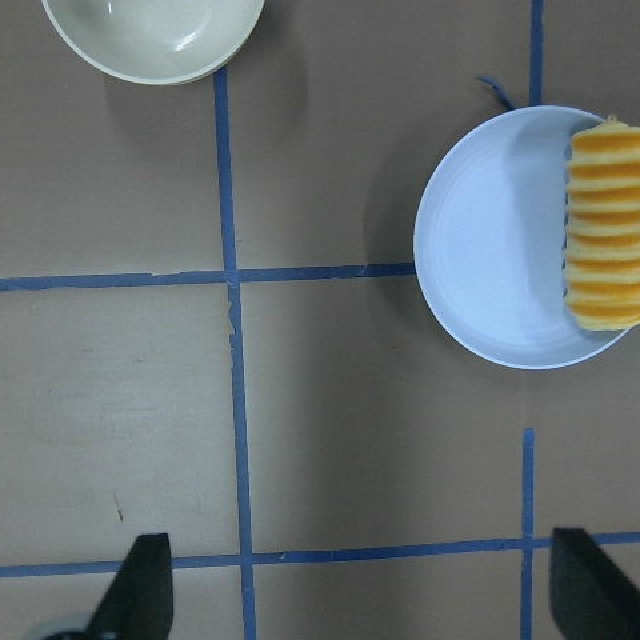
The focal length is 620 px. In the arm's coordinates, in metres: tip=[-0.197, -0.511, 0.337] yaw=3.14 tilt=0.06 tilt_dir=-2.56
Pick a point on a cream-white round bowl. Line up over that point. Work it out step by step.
Cream-white round bowl: at (140, 40)
Going straight down, the gripper lands at: (307, 358)
Error right in the image: about -0.118 m
Error up in the image: about 0.245 m
Image right, in the arm's axes = (cos(yaw), sin(yaw)) = (cos(3.14), sin(3.14)) = (-1.000, 0.002)
Image up, in the arm's axes = (-sin(yaw), cos(yaw)) = (-0.002, -1.000)
Move = error right * image right + error up * image up = -0.118 * (-1.000, 0.002) + 0.245 * (-0.002, -1.000) = (0.118, -0.245) m
Target = tip + move = (-0.197, -0.511) + (0.118, -0.245) = (-0.079, -0.756) m
Distance to move = sqrt(0.118^2 + (-0.245)^2) = 0.272 m
Lined up already (within 0.02 m)? 0.272 >= 0.02, so no
